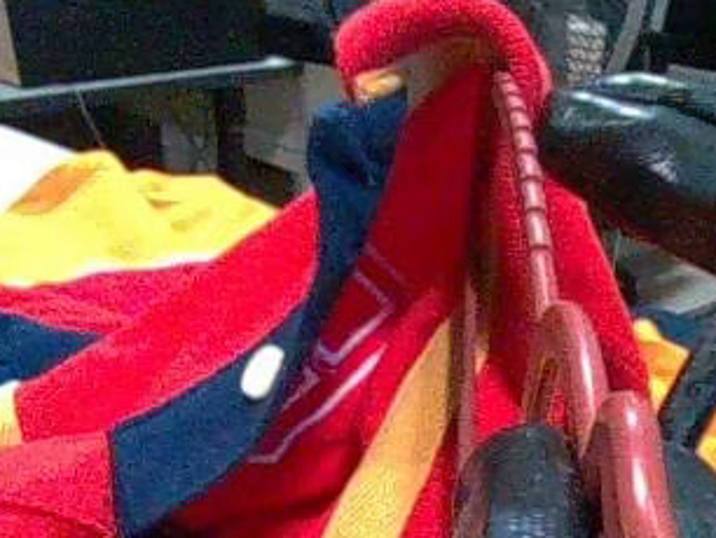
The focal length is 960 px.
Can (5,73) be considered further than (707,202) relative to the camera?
Yes

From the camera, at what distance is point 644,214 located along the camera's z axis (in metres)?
0.177

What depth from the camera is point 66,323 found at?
0.363 m

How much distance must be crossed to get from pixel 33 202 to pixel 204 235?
0.348 ft

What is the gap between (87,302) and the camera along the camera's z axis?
1.388ft

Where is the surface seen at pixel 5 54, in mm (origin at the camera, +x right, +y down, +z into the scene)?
(-323, -196, 970)

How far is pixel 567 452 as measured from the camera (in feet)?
0.270

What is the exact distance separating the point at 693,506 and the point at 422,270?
14.7 centimetres

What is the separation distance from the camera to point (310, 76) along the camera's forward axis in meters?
1.114

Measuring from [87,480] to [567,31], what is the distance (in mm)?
786

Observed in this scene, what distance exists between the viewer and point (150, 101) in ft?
3.553

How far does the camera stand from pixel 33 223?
1.833 ft

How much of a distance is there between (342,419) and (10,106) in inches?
32.17

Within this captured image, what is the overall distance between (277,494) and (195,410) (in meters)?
0.027

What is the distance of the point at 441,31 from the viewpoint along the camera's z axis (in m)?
0.193

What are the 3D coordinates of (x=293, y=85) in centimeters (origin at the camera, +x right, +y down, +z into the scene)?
(-7.0, -20.8, 114.1)

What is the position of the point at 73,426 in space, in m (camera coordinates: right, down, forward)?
(-0.072, 0.041, 0.254)

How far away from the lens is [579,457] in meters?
0.082
